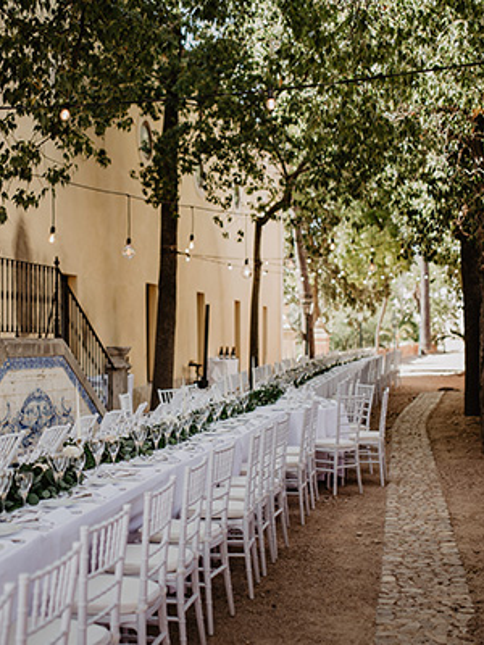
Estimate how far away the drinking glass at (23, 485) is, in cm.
478.5
